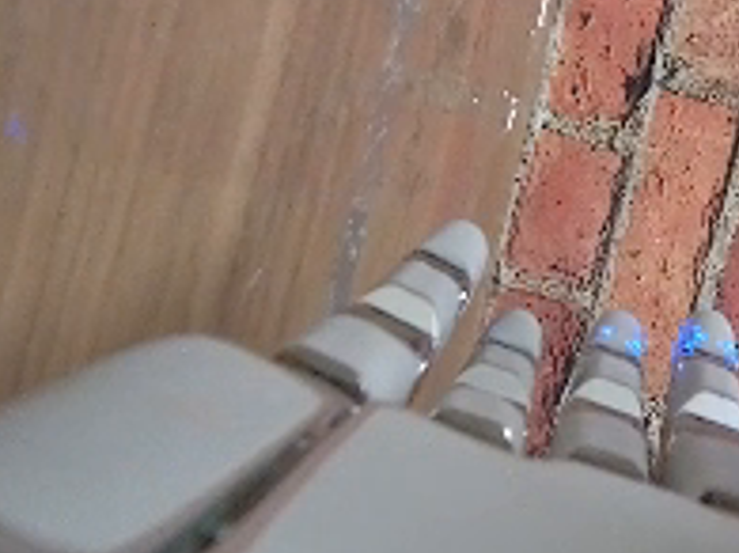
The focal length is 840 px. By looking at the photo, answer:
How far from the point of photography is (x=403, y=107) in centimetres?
31.3

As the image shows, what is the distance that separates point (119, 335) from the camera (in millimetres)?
195

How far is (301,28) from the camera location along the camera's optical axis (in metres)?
0.230

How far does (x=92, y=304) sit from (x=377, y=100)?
0.128 meters

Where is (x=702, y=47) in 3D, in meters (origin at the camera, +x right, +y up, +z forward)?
(0.207, 0.137, 0.504)

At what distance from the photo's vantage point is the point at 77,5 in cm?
16.0

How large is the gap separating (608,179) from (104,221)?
396 mm

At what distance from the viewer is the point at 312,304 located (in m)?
0.283

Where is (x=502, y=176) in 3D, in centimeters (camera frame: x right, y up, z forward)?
(7.5, 5.3, 48.2)

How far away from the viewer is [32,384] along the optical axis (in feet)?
0.577

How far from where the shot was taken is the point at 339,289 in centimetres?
30.3

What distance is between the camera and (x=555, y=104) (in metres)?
0.534

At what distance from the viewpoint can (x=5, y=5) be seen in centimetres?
14.8

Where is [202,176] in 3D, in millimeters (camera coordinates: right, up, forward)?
(-32, 20, 208)
